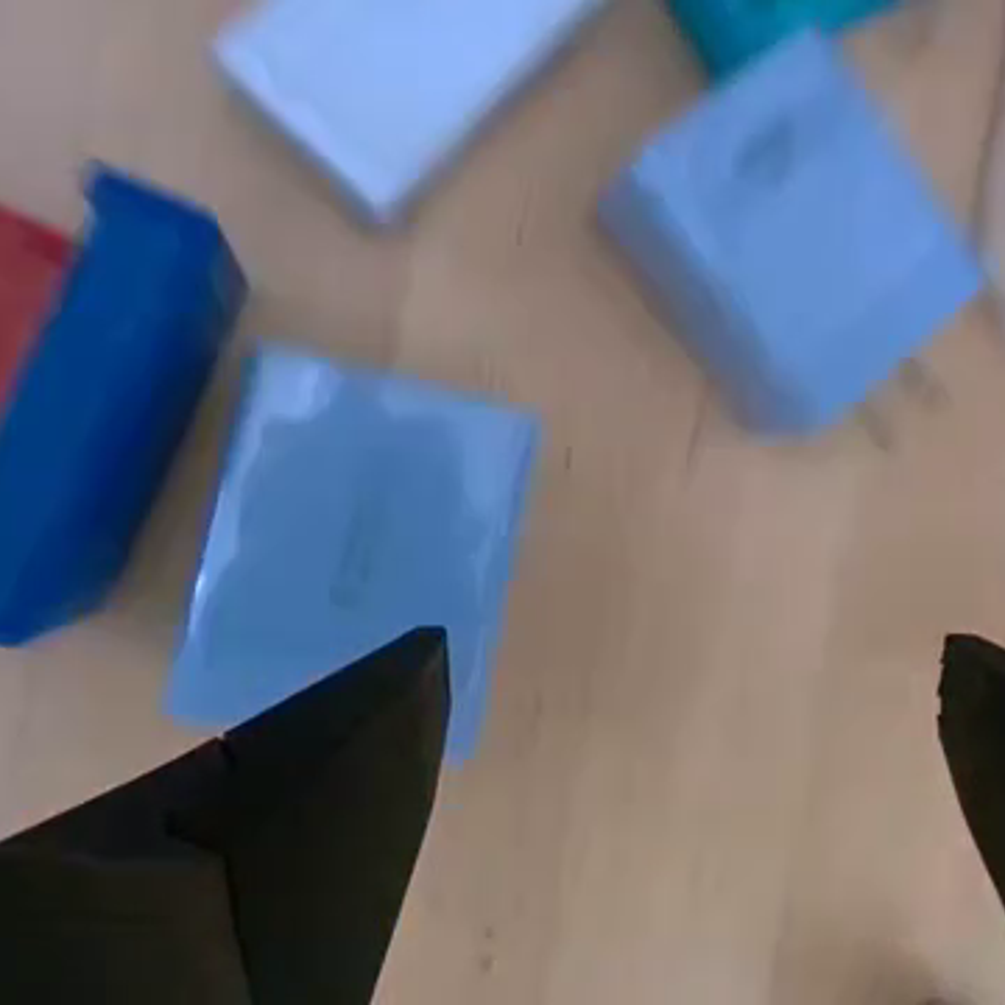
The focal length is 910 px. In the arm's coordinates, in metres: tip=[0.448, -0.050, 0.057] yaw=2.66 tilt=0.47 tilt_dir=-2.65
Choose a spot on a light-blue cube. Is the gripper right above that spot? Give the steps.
Light-blue cube: pixel (791, 238)
Where the gripper would land: (568, 624)
Offset right in the image ≈ 0.029 m
Offset up in the image ≈ 0.065 m
Image right, in the arm's axes = (cos(yaw), sin(yaw)) = (cos(2.66), sin(2.66)) = (-0.886, 0.463)
Image up, in the arm's axes = (-sin(yaw), cos(yaw)) = (-0.463, -0.886)
Move = offset right × image right + offset up × image up = 0.029 × (-0.886, 0.463) + 0.065 × (-0.463, -0.886) = (-0.056, -0.044) m
Goal = tip + move = (0.448, -0.050) + (-0.056, -0.044) = (0.392, -0.094) m
Distance to move = √((-0.056)² + (-0.044)²) = 0.071 m
Lined up (within 0.02 m)? 0.071 ≥ 0.02, so no
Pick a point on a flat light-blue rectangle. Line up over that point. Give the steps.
Flat light-blue rectangle: pixel (353, 545)
Where the gripper would land: (568, 624)
Offset right in the image ≈ -0.040 m
Offset up in the image ≈ 0.015 m
Image right, in the arm's axes = (cos(yaw), sin(yaw)) = (cos(2.66), sin(2.66)) = (-0.886, 0.463)
Image up, in the arm's axes = (-sin(yaw), cos(yaw)) = (-0.463, -0.886)
Move = offset right × image right + offset up × image up = -0.040 × (-0.886, 0.463) + 0.015 × (-0.463, -0.886) = (0.028, -0.032) m
Goal = tip + move = (0.448, -0.050) + (0.028, -0.032) = (0.476, -0.082) m
Distance to move = √(0.028² + (-0.032)²) = 0.043 m
Already lined up (within 0.02 m)? 0.043 ≥ 0.02, so no
